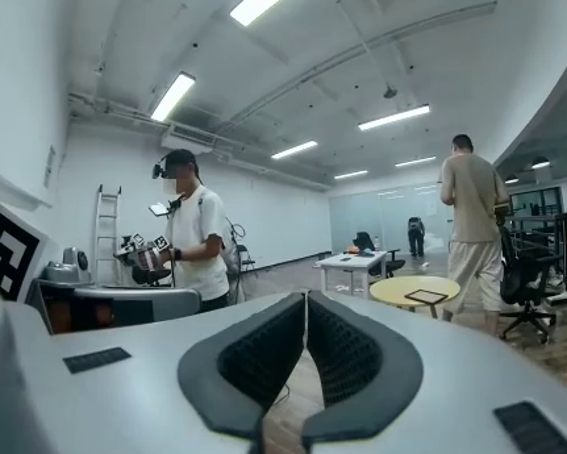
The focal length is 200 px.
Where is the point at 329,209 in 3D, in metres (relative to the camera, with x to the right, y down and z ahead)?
(1.882, -0.682, 8.007)

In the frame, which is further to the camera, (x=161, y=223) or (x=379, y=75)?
(x=161, y=223)

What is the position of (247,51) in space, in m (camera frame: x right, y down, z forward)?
(-0.547, -2.295, 2.051)

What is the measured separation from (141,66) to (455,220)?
13.812ft

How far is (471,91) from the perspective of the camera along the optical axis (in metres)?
2.433

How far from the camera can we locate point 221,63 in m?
2.233

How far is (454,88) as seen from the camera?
250.2cm

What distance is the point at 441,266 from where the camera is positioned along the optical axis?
12.689 feet

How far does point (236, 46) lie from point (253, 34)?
306 mm

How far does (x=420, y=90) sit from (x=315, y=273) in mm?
4809

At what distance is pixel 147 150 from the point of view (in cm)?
360.5

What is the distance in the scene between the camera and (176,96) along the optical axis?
83.36 inches

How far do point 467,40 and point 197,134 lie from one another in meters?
5.016

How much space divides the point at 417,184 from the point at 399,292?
613.4cm

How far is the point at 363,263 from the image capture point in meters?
1.999

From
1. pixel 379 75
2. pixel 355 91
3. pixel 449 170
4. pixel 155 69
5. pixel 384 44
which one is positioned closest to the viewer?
pixel 449 170

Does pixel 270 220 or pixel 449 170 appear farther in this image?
pixel 270 220

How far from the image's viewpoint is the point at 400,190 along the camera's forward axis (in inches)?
238.22

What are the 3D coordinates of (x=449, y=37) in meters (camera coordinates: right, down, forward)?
(2.294, -2.601, 1.438)

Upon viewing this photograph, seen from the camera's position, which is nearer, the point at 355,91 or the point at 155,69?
the point at 155,69

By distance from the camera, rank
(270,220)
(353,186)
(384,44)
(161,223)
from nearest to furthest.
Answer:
(384,44) → (161,223) → (270,220) → (353,186)

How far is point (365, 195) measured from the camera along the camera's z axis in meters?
6.907

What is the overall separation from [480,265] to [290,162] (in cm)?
577.8
